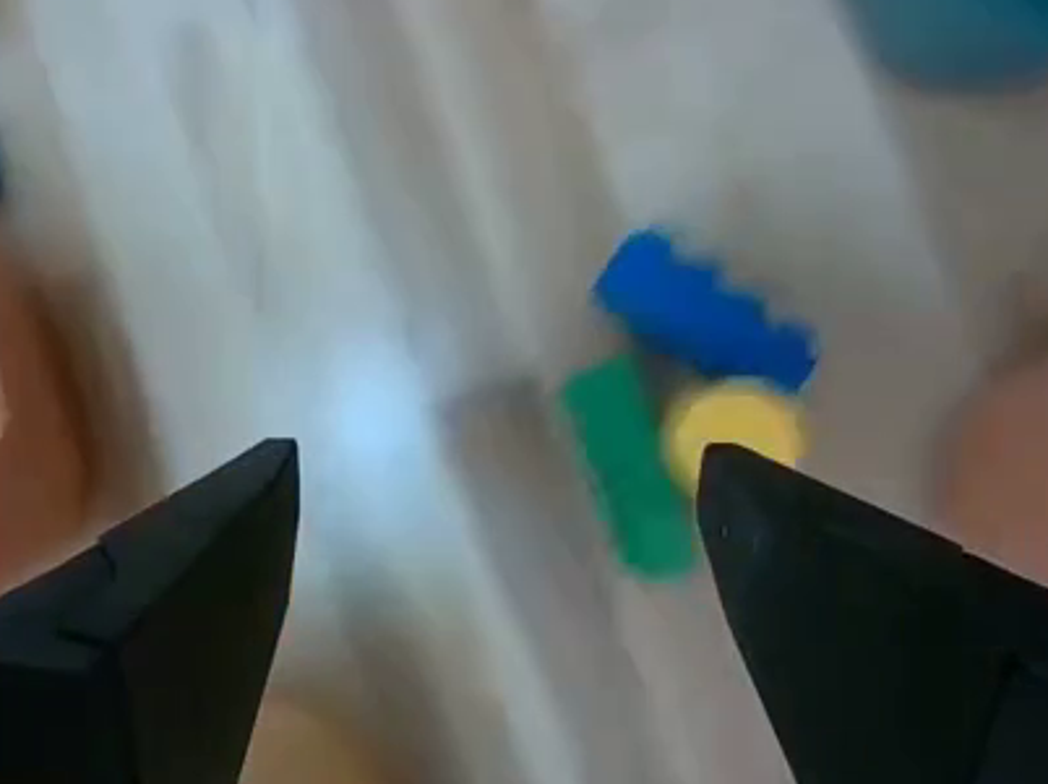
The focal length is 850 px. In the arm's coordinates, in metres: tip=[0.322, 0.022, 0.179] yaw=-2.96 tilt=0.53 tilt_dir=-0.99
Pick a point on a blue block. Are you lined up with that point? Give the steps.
Blue block: at (699, 321)
Spot straight below the gripper: (577, 458)
Error right in the image ≈ 0.037 m
Error up in the image ≈ 0.039 m
Image right, in the arm's axes = (cos(yaw), sin(yaw)) = (cos(-2.96), sin(-2.96)) = (-0.984, -0.181)
Image up, in the arm's axes = (-sin(yaw), cos(yaw)) = (0.181, -0.984)
Move = error right × image right + error up × image up = 0.037 × (-0.984, -0.181) + 0.039 × (0.181, -0.984) = (-0.029, -0.045) m
New position = tip + move = (0.322, 0.022) + (-0.029, -0.045) = (0.293, -0.023) m
Distance to move = √((-0.029)² + (-0.045)²) = 0.054 m
Lined up (within 0.02 m)? 0.054 ≥ 0.02, so no
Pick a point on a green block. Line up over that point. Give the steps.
Green block: at (613, 425)
Spot straight below the gripper: (577, 458)
Error right in the image ≈ 0.012 m
Error up in the image ≈ 0.010 m
Image right, in the arm's axes = (cos(yaw), sin(yaw)) = (cos(-2.96), sin(-2.96)) = (-0.984, -0.181)
Image up, in the arm's axes = (-sin(yaw), cos(yaw)) = (0.181, -0.984)
Move = error right × image right + error up × image up = 0.012 × (-0.984, -0.181) + 0.010 × (0.181, -0.984) = (-0.010, -0.012) m
New position = tip + move = (0.322, 0.022) + (-0.010, -0.012) = (0.312, 0.010) m
Distance to move = √((-0.010)² + (-0.012)²) = 0.016 m
Lined up before the move (within 0.02 m)? 0.016 < 0.02, so yes
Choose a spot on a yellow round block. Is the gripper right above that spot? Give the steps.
Yellow round block: at (736, 412)
Spot straight below the gripper: (577, 458)
Error right in the image ≈ 0.043 m
Error up in the image ≈ 0.012 m
Image right, in the arm's axes = (cos(yaw), sin(yaw)) = (cos(-2.96), sin(-2.96)) = (-0.984, -0.181)
Image up, in the arm's axes = (-sin(yaw), cos(yaw)) = (0.181, -0.984)
Move = error right × image right + error up × image up = 0.043 × (-0.984, -0.181) + 0.012 × (0.181, -0.984) = (-0.040, -0.020) m
New position = tip + move = (0.322, 0.022) + (-0.040, -0.020) = (0.282, 0.002) m
Distance to move = √((-0.040)² + (-0.020)²) = 0.045 m
Lined up (within 0.02 m)? 0.045 ≥ 0.02, so no
